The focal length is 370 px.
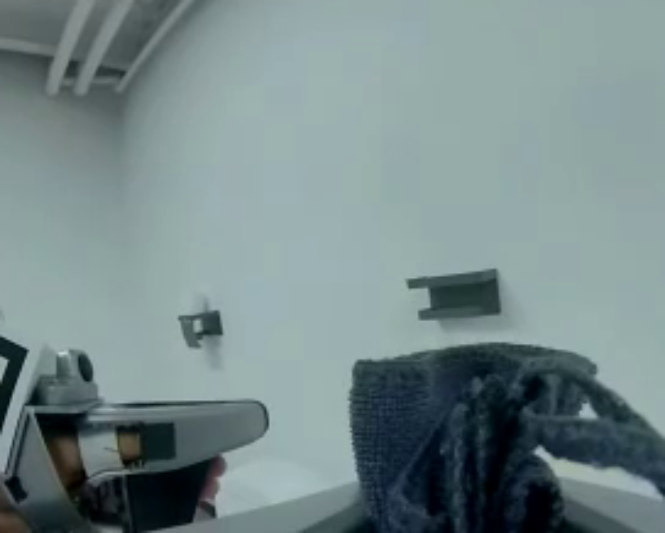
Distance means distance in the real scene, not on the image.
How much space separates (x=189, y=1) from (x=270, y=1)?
2.372 feet

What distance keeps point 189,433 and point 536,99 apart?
2.552 feet

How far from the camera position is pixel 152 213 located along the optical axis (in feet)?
6.605

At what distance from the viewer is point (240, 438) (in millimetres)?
204

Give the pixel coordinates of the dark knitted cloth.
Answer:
(463, 436)

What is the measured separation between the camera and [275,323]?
1.274 m

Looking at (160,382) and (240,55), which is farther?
(160,382)

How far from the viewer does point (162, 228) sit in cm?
191.7

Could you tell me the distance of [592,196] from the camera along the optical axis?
0.560m

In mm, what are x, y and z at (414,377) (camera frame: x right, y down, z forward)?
(17, 25, 79)

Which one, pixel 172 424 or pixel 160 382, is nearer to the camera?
pixel 172 424

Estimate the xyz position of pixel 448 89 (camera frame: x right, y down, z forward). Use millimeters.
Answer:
(244, -414, 777)

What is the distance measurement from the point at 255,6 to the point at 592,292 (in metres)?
1.539

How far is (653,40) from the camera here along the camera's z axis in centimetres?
45.1

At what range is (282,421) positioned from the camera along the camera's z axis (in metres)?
1.303

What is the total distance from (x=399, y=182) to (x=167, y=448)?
31.36 inches

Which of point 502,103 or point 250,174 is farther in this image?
point 250,174

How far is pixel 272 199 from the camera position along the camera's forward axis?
124.2 centimetres
